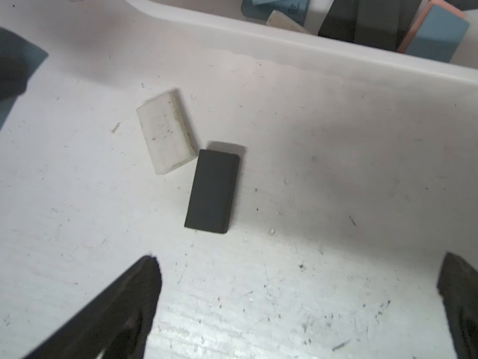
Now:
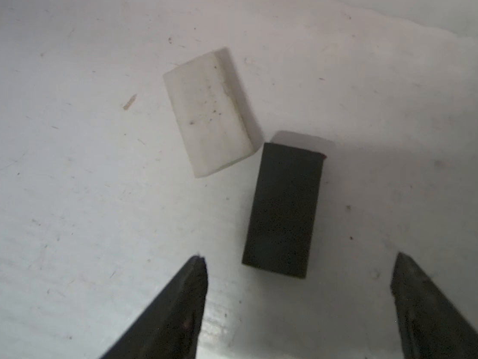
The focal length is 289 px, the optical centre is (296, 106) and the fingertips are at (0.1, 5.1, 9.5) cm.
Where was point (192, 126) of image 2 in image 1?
[154, 141]
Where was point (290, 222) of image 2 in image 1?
[214, 199]
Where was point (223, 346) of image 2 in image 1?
[174, 284]
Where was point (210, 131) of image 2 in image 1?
[165, 144]
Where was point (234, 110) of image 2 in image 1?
[181, 129]
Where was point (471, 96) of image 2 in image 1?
[337, 113]
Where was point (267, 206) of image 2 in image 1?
[201, 191]
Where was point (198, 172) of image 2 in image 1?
[158, 171]
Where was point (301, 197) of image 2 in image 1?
[221, 183]
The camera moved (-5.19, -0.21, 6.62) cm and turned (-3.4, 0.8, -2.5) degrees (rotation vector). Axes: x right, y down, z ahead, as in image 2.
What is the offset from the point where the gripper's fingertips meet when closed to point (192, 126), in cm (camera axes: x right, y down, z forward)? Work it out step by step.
In image 1: (154, 141)
Lens distortion: small
Without the rotation = (154, 141) rotated by (3.4, -0.8, 2.5) degrees = (149, 118)
Parallax in x = 149 − 192 = -43 px
Pixels from centre = 149 − 296 = -147 px
Depth = (focal length × move right − pixels from centre × move ahead) / parallax = (289 × (-5.19) − (-147) × 6.62) / (-43) = (-1499.91 − (-973.14)) / (-43) = -526.77 / (-43) = 12.3 cm
Right of the camera = (x − centre x) × depth / focal length = (192 − 296) × 12.3 / 289 = -4.4 cm
Down from the camera = (y − centre y) × depth / focal length = (126 − 106) × 12.3 / 289 = 0.9 cm
From the fingertips = (right, down, depth) − fingertips = (-4.4, 0.9, 12.3) − (0.1, 5.1, 9.5) = (-4.5, -4.2, 2.8) cm
Between the fingers? no
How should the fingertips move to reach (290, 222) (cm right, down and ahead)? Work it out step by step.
In image 1: (214, 199)
Lens distortion: small
Without the rotation = (214, 199) rotated by (3.4, -0.8, 2.5) degrees = (207, 177)
Parallax in x = 207 − 290 = -83 px
Pixels from centre = 207 − 296 = -89 px
Depth = (focal length × move right − pixels from centre × move ahead) / parallax = (289 × (-5.19) − (-89) × 6.62) / (-83) = (-1499.91 − (-589.18)) / (-83) = -910.73 / (-83) = 11.0 cm
Right of the camera ≈ -0.2 cm
Down from the camera ≈ 4.1 cm
From the fingertips = (right, down, depth) − fingertips = (-0.2, 4.1, 11.0) − (0.1, 5.1, 9.5) = (-0.3, -1.0, 1.5) cm
Between the fingers? no
